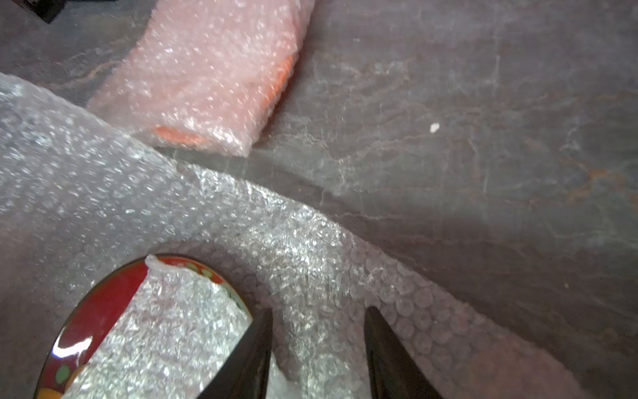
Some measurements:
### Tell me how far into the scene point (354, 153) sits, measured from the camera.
16.5 cm

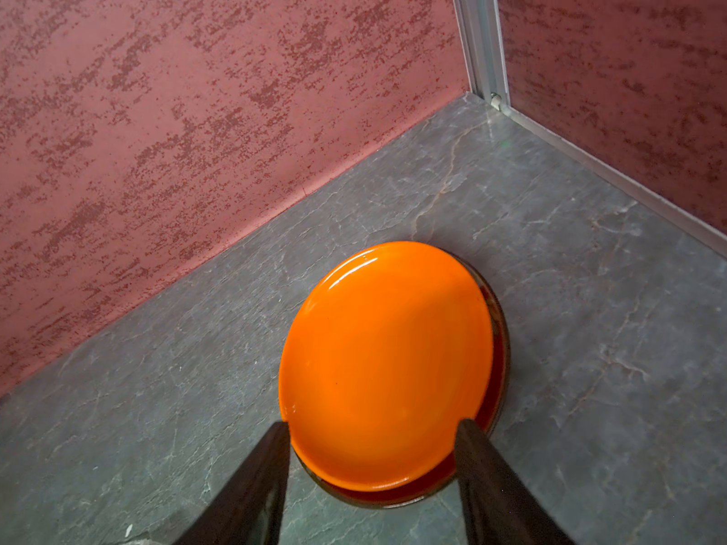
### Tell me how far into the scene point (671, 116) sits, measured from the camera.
20.7 cm

